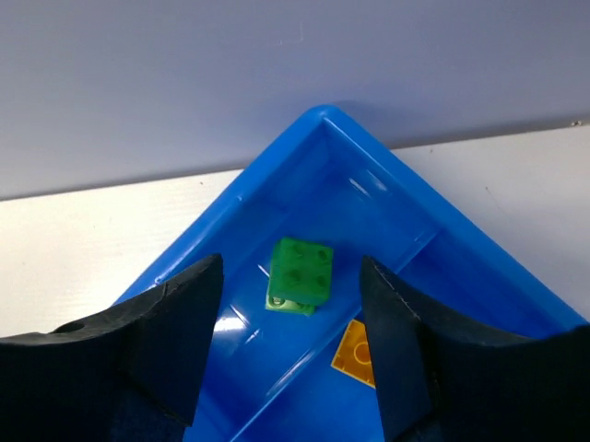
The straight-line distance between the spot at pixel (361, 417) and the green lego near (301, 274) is 10 cm.
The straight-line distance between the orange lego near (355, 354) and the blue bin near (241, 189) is 12 cm.
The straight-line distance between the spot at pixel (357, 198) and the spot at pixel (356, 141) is 8 cm.
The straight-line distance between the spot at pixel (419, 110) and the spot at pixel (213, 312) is 17 cm.
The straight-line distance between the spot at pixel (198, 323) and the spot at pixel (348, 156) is 13 cm.
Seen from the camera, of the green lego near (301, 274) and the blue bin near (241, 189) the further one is the green lego.
